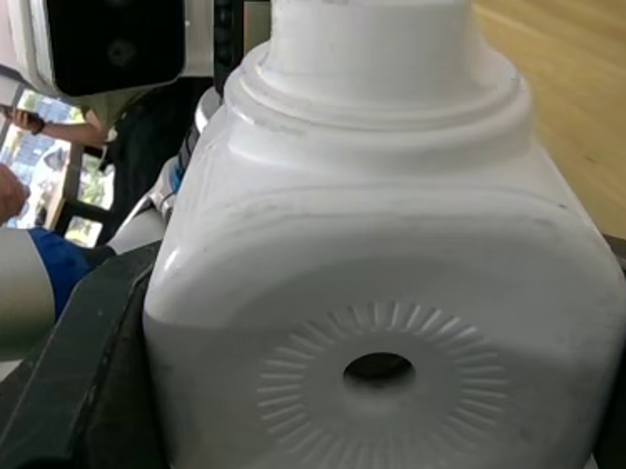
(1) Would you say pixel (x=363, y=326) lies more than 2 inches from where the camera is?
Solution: yes
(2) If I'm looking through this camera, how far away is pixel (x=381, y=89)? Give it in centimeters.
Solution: approx. 6.8 centimeters
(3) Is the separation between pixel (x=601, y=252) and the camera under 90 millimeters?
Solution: yes
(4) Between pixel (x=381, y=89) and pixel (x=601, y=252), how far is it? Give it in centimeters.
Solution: approx. 2.9 centimeters
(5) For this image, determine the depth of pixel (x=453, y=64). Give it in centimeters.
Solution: approx. 6.9 centimeters
